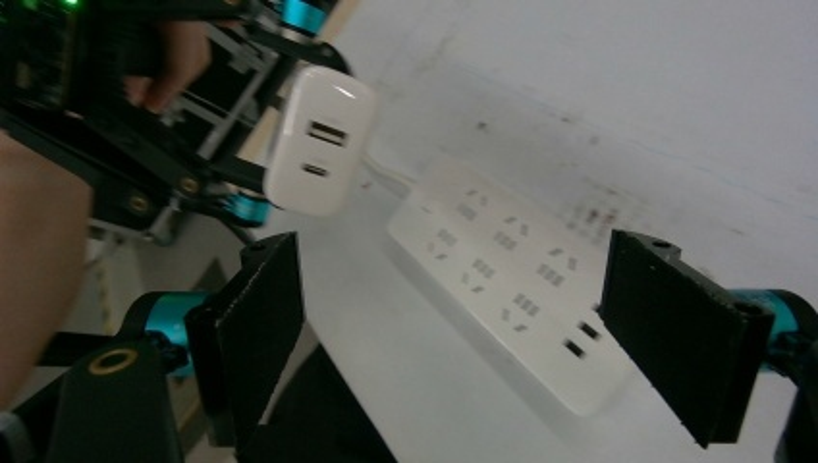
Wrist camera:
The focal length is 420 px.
| Distance (the white power strip at (x=521, y=272), the white charger at (x=328, y=114)) | 18.8cm |
| the white charger at (x=328, y=114) end-to-end length | 5.1cm |
| the white power strip at (x=521, y=272) actual length | 20.7cm |
